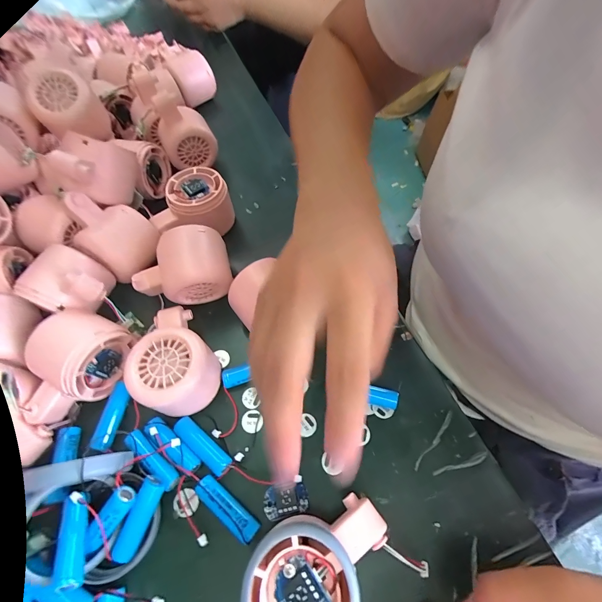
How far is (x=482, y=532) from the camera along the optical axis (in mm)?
201

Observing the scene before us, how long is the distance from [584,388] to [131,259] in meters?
0.33

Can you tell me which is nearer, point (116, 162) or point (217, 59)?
point (116, 162)

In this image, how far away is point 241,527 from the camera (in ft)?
0.65

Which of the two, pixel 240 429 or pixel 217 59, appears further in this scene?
pixel 217 59

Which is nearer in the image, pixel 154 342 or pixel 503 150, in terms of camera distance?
pixel 503 150

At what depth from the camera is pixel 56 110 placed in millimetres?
301

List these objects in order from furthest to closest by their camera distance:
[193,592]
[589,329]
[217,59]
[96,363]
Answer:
[217,59], [96,363], [193,592], [589,329]

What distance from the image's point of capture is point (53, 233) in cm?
28.6

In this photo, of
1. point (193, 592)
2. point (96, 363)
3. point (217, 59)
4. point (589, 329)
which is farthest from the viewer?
point (217, 59)

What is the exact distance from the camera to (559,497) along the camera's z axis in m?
0.26

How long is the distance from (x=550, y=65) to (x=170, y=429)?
299 mm

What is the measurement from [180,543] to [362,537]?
0.12 metres

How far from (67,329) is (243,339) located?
0.13 m

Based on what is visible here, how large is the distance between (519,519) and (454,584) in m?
0.06

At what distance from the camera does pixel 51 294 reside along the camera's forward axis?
0.793 feet

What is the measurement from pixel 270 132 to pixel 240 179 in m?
0.10

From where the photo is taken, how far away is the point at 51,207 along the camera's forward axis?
282 millimetres

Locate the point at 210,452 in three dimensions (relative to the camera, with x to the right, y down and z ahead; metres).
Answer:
(-0.066, 0.110, 0.226)

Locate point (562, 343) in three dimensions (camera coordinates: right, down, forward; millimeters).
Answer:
(124, 20, 147)

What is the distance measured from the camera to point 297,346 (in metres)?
0.13

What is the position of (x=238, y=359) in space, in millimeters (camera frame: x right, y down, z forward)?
(-54, 51, 271)

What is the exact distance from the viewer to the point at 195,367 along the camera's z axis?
21.7 centimetres
